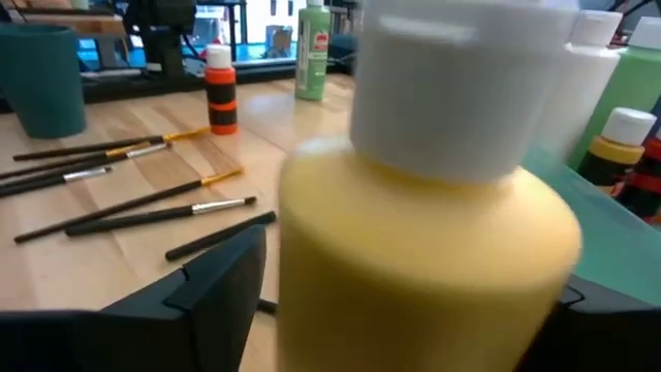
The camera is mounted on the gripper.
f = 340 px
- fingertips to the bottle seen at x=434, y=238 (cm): 6
